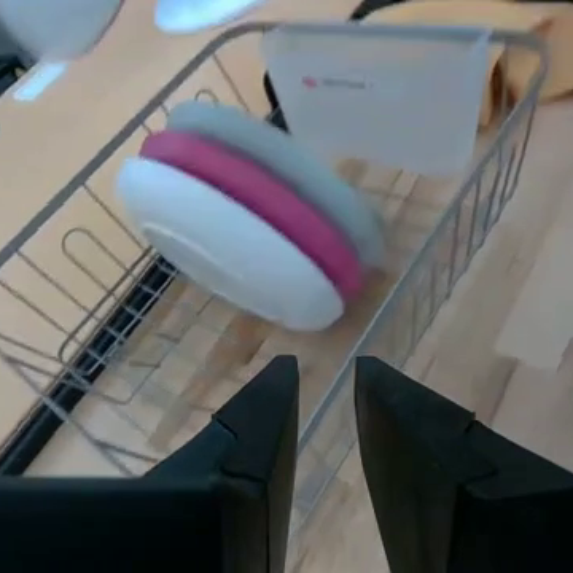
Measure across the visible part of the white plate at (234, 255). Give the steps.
Real span ≈ 17.6 cm
Edges: (118, 177), (334, 321)
Apparent span = sqrt((334 - 118)^2 + (321 - 177)^2) = 260 px
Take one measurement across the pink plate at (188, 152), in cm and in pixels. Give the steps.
Real span ≈ 16.3 cm
Edges: (161, 132), (362, 275)
Apparent span = sqrt((362 - 161)^2 + (275 - 132)^2) = 247 px
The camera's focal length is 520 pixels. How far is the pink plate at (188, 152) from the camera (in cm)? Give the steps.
Depth = focal length * real span / apparent span = 520 * 16.3 / 247 = 34.3 cm
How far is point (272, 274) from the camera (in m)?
0.32
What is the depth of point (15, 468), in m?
0.46
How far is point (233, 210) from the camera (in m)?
0.30
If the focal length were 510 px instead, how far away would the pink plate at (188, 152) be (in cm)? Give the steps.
Depth = focal length * real span / apparent span = 510 * 16.3 / 247 = 33.7 cm
